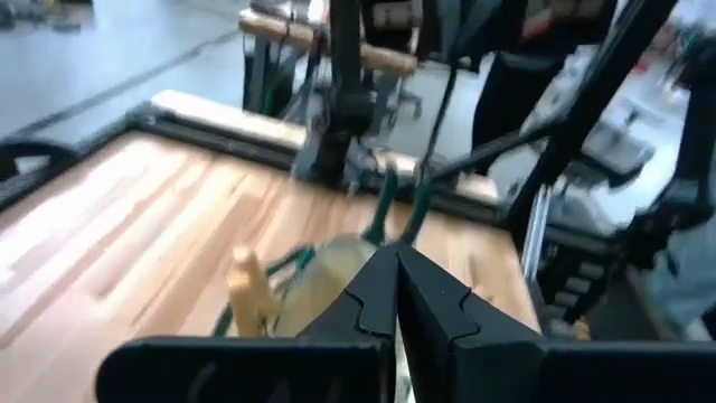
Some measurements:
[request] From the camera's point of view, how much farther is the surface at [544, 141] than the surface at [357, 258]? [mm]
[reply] Close to 235 mm.
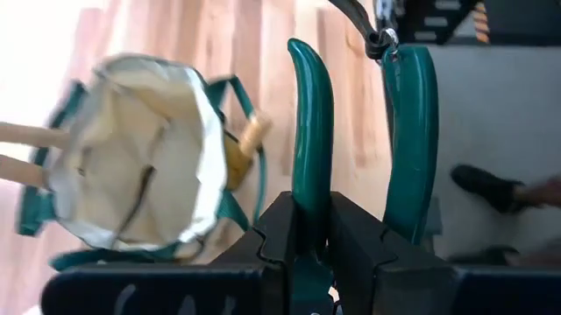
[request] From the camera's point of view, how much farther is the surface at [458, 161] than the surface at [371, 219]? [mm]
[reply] Close to 1226 mm.
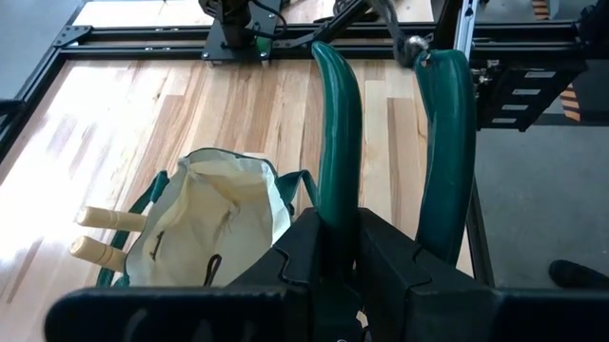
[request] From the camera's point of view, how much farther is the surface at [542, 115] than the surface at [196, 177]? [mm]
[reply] Close to 1208 mm.
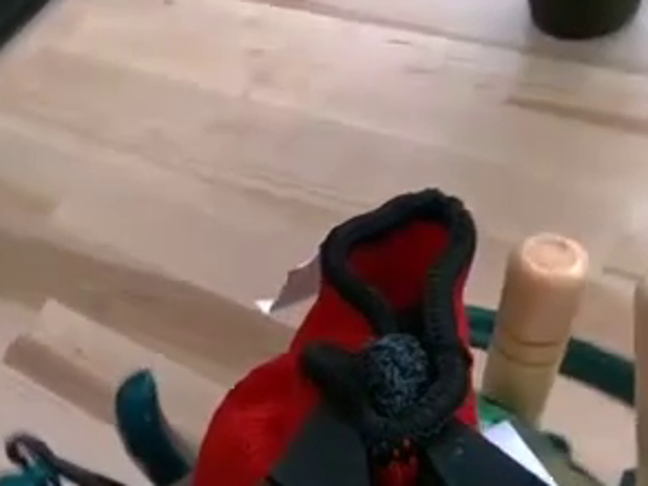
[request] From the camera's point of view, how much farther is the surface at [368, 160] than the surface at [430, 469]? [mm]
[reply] Close to 352 mm.
